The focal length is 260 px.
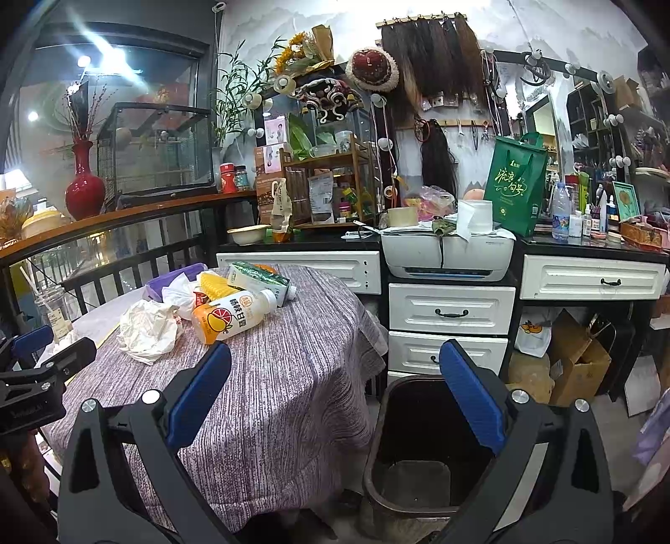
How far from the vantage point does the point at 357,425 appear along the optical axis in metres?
0.336

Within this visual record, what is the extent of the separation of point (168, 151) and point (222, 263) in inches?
33.89

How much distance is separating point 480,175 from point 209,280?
1111mm

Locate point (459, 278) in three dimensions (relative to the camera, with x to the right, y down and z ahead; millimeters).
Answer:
(375, 23, 725)

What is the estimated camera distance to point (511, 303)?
68.4 centimetres

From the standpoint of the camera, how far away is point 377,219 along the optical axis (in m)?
1.102

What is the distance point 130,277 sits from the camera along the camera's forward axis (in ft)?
3.939

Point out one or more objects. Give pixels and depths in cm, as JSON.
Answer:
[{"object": "white drawers", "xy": [450, 327], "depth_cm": 79.1}, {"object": "dark bin", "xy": [419, 452], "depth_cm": 51.9}]

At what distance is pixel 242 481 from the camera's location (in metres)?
0.171

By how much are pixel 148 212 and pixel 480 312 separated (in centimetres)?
129.4

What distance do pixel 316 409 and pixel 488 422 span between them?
252mm

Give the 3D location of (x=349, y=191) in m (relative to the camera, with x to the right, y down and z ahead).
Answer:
(0.058, -0.349, 1.101)

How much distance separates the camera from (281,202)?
0.990 metres

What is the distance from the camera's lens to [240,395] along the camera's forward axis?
246 millimetres

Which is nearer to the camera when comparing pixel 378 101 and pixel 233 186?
pixel 378 101

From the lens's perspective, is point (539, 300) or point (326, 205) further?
point (326, 205)

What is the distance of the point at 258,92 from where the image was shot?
46.77 inches

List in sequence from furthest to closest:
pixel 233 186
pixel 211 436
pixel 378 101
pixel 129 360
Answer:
pixel 233 186
pixel 378 101
pixel 129 360
pixel 211 436
